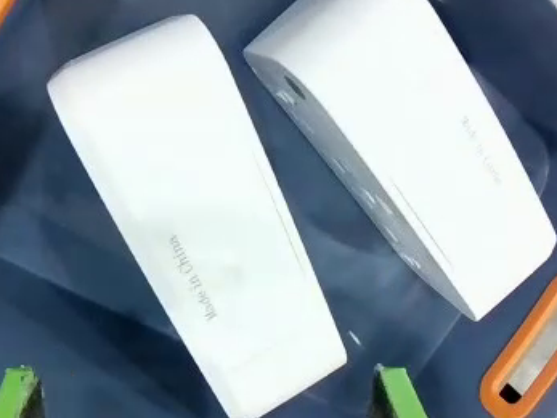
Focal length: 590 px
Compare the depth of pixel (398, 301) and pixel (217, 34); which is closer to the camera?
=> pixel (217, 34)
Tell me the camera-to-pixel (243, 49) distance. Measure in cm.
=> approx. 23.7 cm
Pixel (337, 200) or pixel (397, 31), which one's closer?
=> pixel (397, 31)
